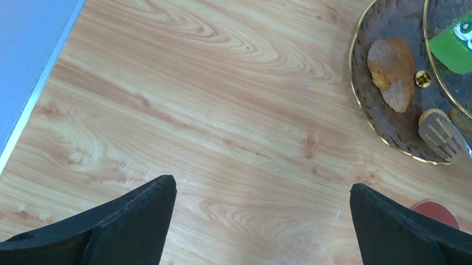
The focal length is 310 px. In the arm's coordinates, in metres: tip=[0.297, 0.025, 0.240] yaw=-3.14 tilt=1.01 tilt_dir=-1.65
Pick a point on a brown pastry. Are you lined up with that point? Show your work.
Brown pastry: at (389, 61)
Going straight down, the gripper lands at: (238, 187)
Error right in the image ≈ 0.187 m
Error up in the image ≈ 0.163 m
Image right, in the arm's axes = (cos(yaw), sin(yaw)) = (cos(-3.14), sin(-3.14)) = (-1.000, -0.002)
Image up, in the arm's axes = (-sin(yaw), cos(yaw)) = (0.002, -1.000)
Move = error right · image right + error up · image up = 0.187 · (-1.000, -0.002) + 0.163 · (0.002, -1.000) = (-0.187, -0.163) m
Goal = tip + move = (0.297, 0.025) + (-0.187, -0.163) = (0.110, -0.138) m
Length of the move = √((-0.187)² + (-0.163)²) = 0.248 m
Lined up (within 0.02 m)? 0.248 ≥ 0.02, so no
